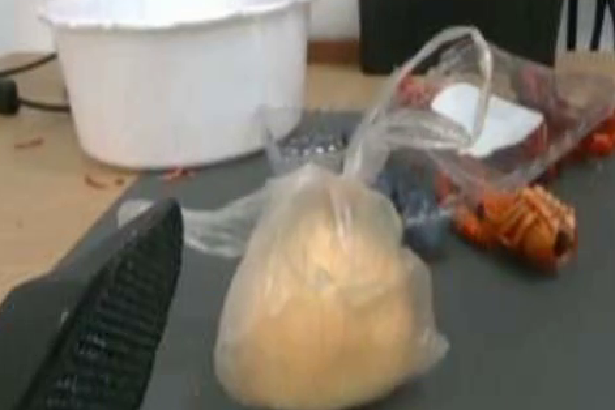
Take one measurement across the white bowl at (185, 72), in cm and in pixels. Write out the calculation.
True size ≈ 18.4 cm
Opposite edges: (65, 81), (305, 64)
Size in the image = √((305 − 65)² + (81 − 64)²) = 241 px
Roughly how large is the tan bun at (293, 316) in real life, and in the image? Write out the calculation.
True size ≈ 8.1 cm
Opposite edges: (217, 357), (411, 255)
Size in the image = √((411 − 217)² + (357 − 255)²) = 219 px
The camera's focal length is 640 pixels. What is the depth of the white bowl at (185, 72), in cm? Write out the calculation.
Depth = focal length × true size ÷ size in the image = 640 × 18.4 ÷ 241 = 48.9 cm
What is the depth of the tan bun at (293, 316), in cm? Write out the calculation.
Depth = focal length × true size ÷ size in the image = 640 × 8.1 ÷ 219 = 23.7 cm
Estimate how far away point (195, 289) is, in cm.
34.7
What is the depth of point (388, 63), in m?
0.73
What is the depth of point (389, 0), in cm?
71.8
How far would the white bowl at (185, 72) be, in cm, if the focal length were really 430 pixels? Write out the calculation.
Depth = focal length × true size ÷ size in the image = 430 × 18.4 ÷ 241 = 32.8 cm
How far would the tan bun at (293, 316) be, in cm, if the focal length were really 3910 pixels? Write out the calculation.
Depth = focal length × true size ÷ size in the image = 3910 × 8.1 ÷ 219 = 144.6 cm
